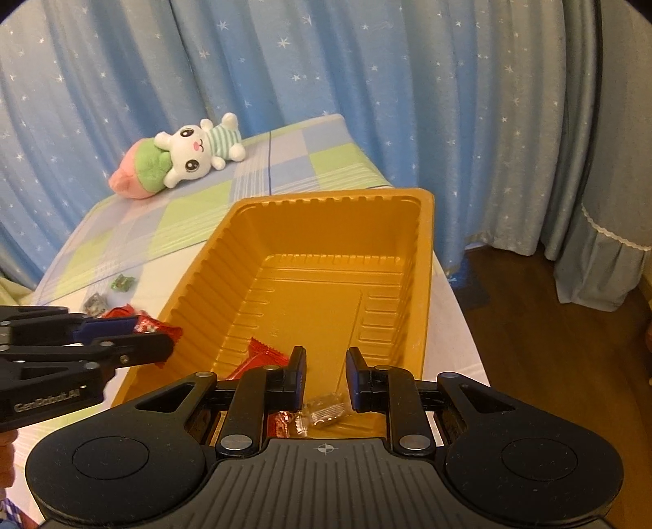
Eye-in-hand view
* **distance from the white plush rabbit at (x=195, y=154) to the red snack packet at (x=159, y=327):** 0.495 meters.
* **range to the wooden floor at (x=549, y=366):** 0.828 meters.
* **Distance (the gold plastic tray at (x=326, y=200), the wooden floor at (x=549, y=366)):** 1.023 meters.
